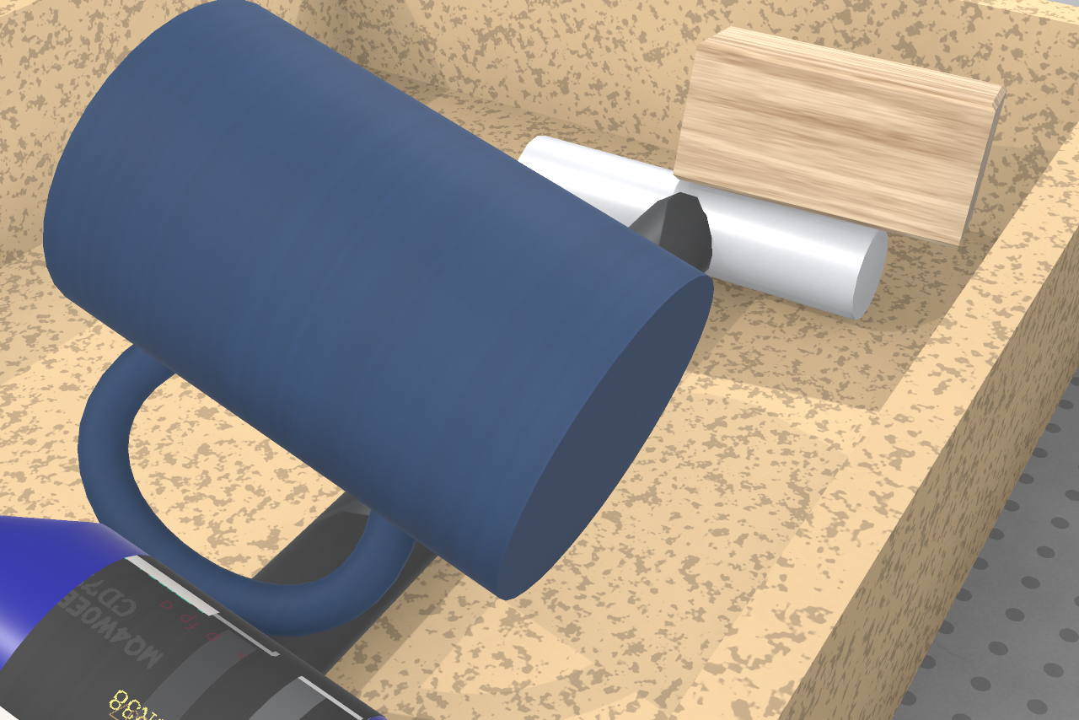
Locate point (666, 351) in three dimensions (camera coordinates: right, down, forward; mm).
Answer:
(24, -2, 282)

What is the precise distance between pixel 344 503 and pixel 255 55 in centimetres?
9.9

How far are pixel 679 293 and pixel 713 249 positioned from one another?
171mm

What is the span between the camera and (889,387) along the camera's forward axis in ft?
1.323

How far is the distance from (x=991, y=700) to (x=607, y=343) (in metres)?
0.130

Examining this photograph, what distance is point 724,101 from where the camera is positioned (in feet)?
1.382

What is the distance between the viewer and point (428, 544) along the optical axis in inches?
10.79

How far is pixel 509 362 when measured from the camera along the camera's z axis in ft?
0.825

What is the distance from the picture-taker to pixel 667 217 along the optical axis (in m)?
0.425

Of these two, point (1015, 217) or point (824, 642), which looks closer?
point (824, 642)

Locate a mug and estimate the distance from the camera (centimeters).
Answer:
[357,308], 25.8 centimeters

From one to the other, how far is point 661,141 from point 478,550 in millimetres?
280

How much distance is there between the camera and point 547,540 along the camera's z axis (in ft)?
0.931

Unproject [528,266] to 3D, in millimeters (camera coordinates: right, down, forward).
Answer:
(-2, -16, 258)

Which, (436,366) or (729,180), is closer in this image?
(436,366)

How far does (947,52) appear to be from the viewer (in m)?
0.446

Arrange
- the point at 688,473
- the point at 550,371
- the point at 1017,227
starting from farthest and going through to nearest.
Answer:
the point at 688,473 > the point at 1017,227 > the point at 550,371

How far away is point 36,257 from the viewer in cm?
45.3
